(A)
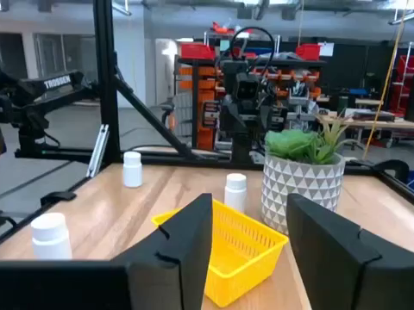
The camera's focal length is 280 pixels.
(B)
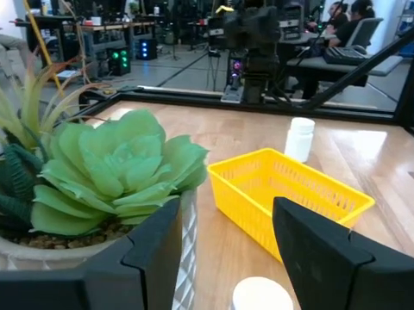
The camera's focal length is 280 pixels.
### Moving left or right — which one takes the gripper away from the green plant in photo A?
Left

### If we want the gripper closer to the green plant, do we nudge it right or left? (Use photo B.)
Left

